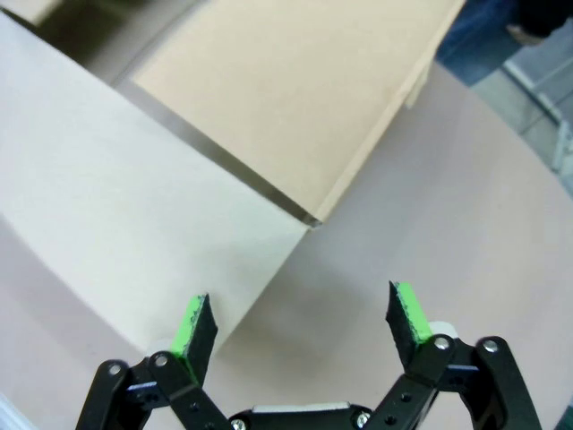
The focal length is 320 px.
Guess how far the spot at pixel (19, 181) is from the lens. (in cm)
16.1cm

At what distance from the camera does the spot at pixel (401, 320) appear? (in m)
0.121m

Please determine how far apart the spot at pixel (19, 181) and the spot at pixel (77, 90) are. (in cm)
7.1cm

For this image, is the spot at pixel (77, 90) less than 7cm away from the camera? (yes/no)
no

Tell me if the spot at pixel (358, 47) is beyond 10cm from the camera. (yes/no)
yes

